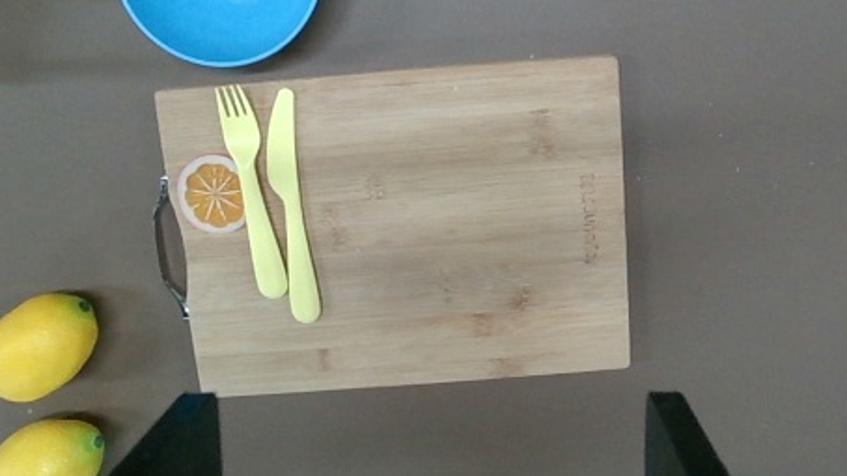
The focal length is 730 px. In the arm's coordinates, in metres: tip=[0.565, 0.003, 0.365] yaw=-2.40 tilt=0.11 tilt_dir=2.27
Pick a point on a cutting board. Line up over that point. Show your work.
Cutting board: at (463, 187)
Where the gripper would land: (467, 121)
Gap right in the picture ≈ -0.004 m
Gap up in the picture ≈ -0.048 m
Picture right, in the arm's axes = (cos(yaw), sin(yaw)) = (cos(-2.40), sin(-2.40)) = (-0.737, -0.675)
Picture up, in the arm's axes = (-sin(yaw), cos(yaw)) = (0.675, -0.737)
Move = gap right × picture right + gap up × picture up = -0.004 × (-0.737, -0.675) + (-0.048) × (0.675, -0.737) = (-0.029, 0.038) m
Goal = tip + move = (0.565, 0.003) + (-0.029, 0.038) = (0.536, 0.041) m
Distance to move = √((-0.029)² + 0.038²) = 0.048 m
Lined up already (within 0.02 m)? 0.048 ≥ 0.02, so no
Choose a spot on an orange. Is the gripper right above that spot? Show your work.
Orange: at (209, 187)
Where the gripper would land: (467, 121)
Gap right in the picture ≈ -0.186 m
Gap up in the picture ≈ -0.044 m
Picture right, in the arm's axes = (cos(yaw), sin(yaw)) = (cos(-2.40), sin(-2.40)) = (-0.737, -0.675)
Picture up, in the arm's axes = (-sin(yaw), cos(yaw)) = (0.675, -0.737)
Move = gap right × picture right + gap up × picture up = -0.186 × (-0.737, -0.675) + (-0.044) × (0.675, -0.737) = (0.107, 0.158) m
Goal = tip + move = (0.565, 0.003) + (0.107, 0.158) = (0.672, 0.161) m
Distance to move = √(0.107² + 0.158²) = 0.191 m
Lined up (within 0.02 m)? 0.191 ≥ 0.02, so no
